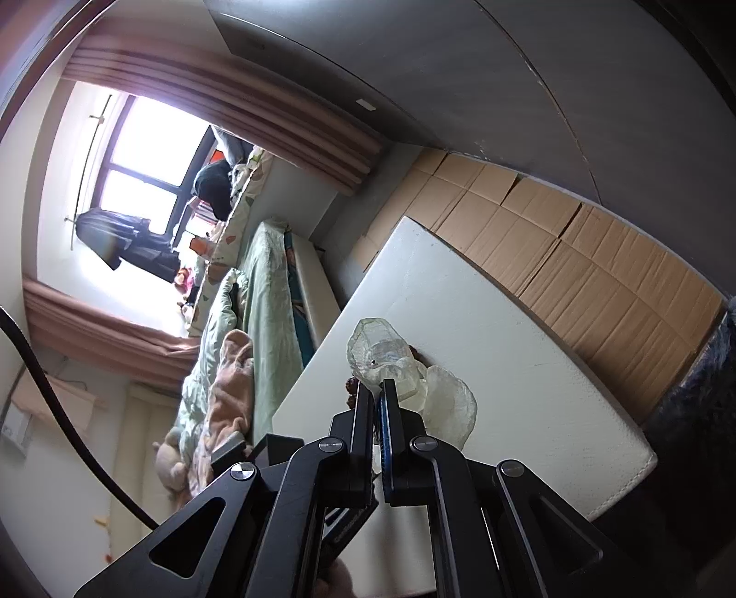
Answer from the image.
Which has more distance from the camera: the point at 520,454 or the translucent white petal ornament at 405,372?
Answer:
The point at 520,454
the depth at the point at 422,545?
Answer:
178 mm
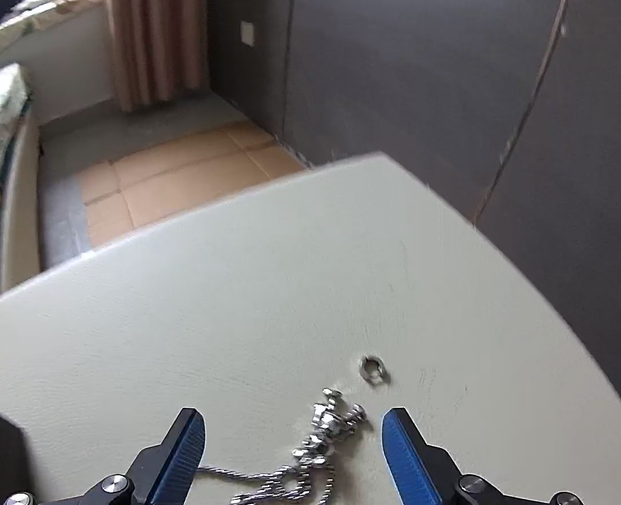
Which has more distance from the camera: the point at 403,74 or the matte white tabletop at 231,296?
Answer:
The point at 403,74
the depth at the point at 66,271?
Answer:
196 mm
